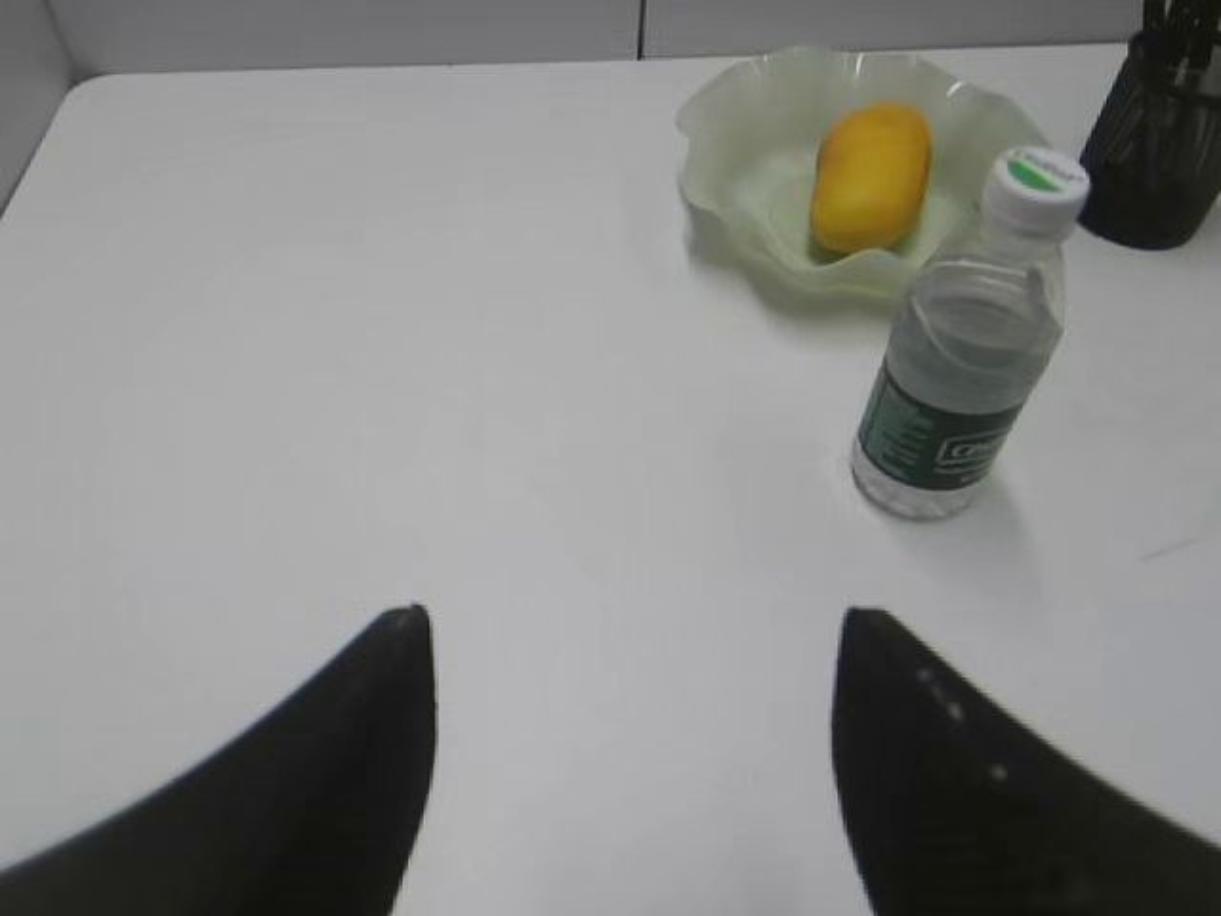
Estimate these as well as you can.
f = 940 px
Prompt: How wide do my fingers need to spread to hold the bottle located at (x=977, y=329) in millimeters? Leave out the unit.
Response: 55

Prompt: Depth reading at the bottle located at (x=977, y=329) in millimeters? Leave out the unit.
Response: 341

